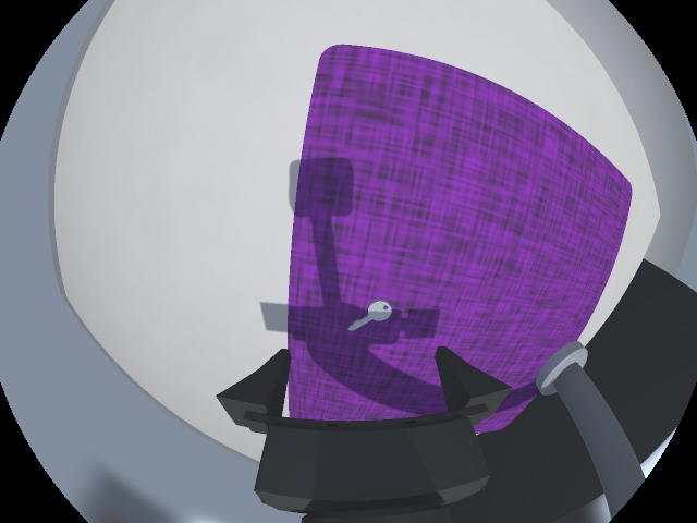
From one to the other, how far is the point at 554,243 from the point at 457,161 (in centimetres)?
12.4

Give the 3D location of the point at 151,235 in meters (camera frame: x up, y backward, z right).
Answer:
(0.027, -0.181, -0.210)

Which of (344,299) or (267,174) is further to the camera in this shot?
(344,299)

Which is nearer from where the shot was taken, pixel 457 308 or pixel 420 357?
pixel 457 308

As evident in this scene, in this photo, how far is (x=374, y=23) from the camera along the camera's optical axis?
10.2 cm

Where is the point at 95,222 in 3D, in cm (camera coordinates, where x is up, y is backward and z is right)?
(5.7, -18.4, -37.3)

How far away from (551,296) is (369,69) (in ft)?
0.857

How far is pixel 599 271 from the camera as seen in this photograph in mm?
151

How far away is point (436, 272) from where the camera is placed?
170 mm

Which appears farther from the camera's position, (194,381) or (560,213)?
(194,381)

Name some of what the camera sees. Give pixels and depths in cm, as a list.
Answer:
- key (374, 313): 18.3 cm

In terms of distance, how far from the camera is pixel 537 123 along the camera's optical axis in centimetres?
11.5

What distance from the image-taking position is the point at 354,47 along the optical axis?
11.2cm

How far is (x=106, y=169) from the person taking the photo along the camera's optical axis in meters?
0.155

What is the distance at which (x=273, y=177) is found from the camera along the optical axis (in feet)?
0.504

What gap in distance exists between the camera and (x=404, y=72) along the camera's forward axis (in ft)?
0.385

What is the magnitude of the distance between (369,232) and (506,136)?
13.2 centimetres

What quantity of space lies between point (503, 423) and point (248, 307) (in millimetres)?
430
